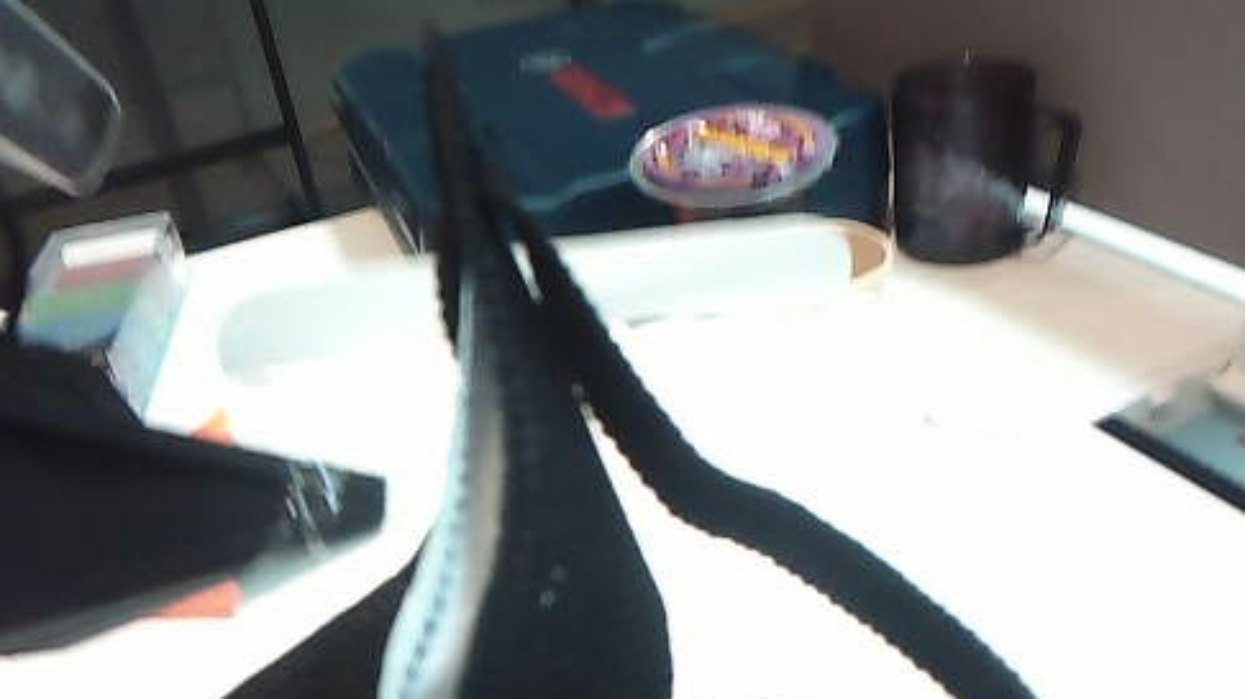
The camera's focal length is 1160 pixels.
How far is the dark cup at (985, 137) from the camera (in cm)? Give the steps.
Physical size ≈ 11.3 cm
Opposite edges: (982, 59), (991, 256)
Apparent size = √((991 − 982)² + (256 − 59)²) = 197 px
Distance = focal length × physical size / apparent size = 1160 × 11.3 / 197 = 66.5 cm
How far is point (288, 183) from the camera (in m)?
2.509
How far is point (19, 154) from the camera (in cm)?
22.6
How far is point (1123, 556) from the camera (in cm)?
45.0
